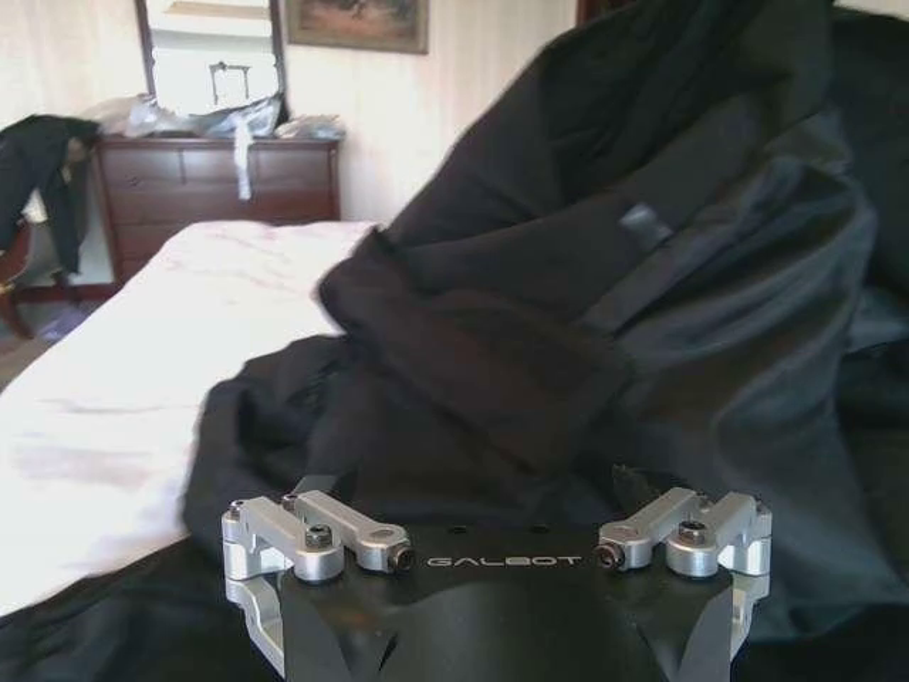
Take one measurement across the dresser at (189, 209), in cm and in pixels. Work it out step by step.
True span ≈ 114.6 cm
Endpoints: (101, 212), (338, 205)
Span in pixels = √((338 − 101)² + (212 − 205)²) = 237 px
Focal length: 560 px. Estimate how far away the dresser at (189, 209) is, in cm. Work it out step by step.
Distance = focal length × true span ÷ span in pixels = 560 × 114.6 ÷ 237 = 270.8 cm
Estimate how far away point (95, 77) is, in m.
2.88
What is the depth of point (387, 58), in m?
3.27
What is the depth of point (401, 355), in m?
0.26
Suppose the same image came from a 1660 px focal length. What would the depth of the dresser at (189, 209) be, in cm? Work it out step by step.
Distance = focal length × true span ÷ span in pixels = 1660 × 114.6 ÷ 237 = 802.7 cm
